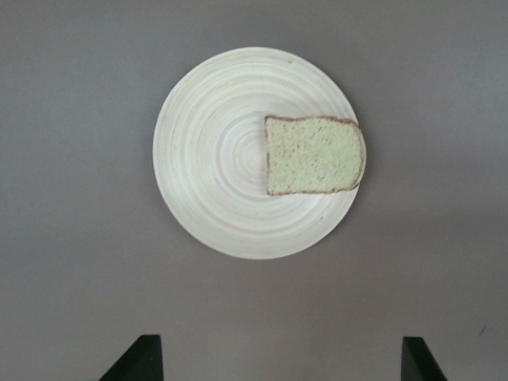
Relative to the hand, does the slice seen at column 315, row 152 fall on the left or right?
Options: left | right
right
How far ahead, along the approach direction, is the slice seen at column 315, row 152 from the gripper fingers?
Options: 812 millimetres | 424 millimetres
424 millimetres
